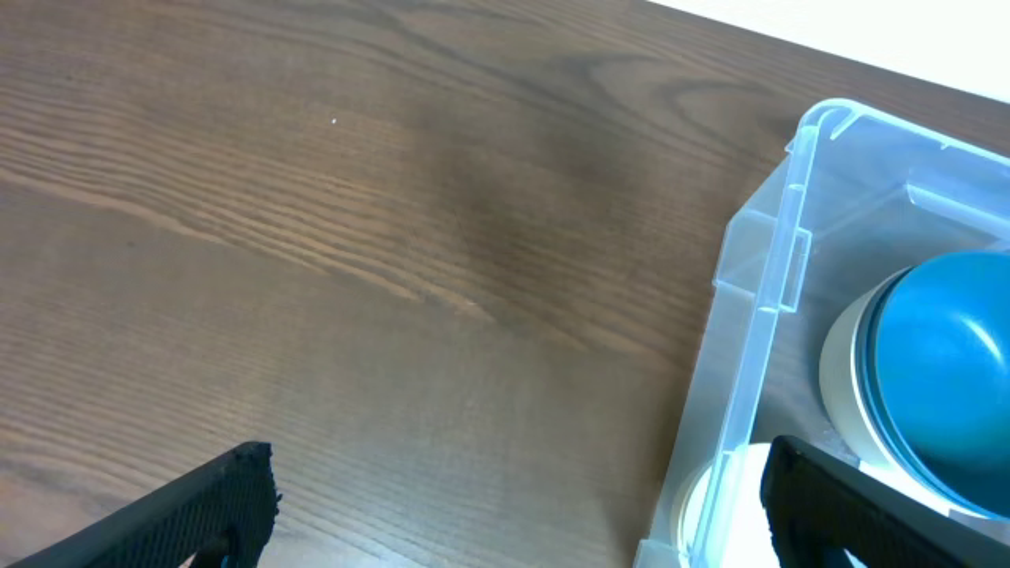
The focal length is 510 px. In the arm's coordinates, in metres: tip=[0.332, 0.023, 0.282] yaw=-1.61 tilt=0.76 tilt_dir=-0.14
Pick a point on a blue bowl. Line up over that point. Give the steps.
Blue bowl: at (935, 332)
Going straight down, the gripper lands at: (467, 448)
Error right in the picture ~ 0.347 m
Error up in the picture ~ 0.084 m
Picture right, in the arm's axes = (cos(yaw), sin(yaw)) = (cos(-1.61), sin(-1.61)) = (-0.039, -0.999)
Picture up, in the arm's axes = (-sin(yaw), cos(yaw)) = (0.999, -0.039)
Move = error right * picture right + error up * picture up = 0.347 * (-0.039, -0.999) + 0.084 * (0.999, -0.039) = (0.070, -0.350) m
Goal = tip + move = (0.332, 0.023) + (0.070, -0.350) = (0.402, -0.327) m
Distance to move = sqrt(0.070**2 + (-0.350)**2) = 0.357 m
Lined up to begin with (within 0.02 m)? 0.357 >= 0.02, so no
